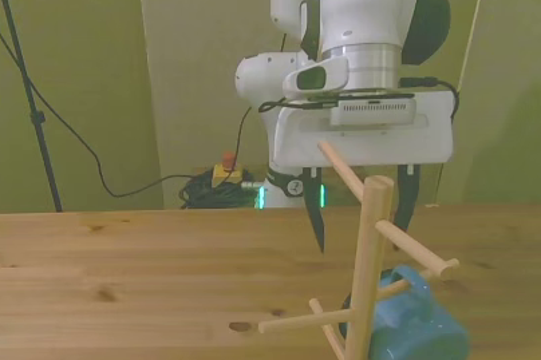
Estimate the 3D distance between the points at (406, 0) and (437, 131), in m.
0.170
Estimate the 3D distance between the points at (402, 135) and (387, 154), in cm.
2.5
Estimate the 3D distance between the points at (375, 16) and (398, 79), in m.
0.069
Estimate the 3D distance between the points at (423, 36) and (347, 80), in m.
0.151
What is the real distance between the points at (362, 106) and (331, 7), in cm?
10.9
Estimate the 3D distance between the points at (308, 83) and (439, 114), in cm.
14.8
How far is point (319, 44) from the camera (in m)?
0.620
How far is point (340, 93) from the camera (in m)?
0.563
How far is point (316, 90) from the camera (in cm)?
56.5
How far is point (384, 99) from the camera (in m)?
0.572
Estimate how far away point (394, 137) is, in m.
0.581
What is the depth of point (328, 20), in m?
0.568
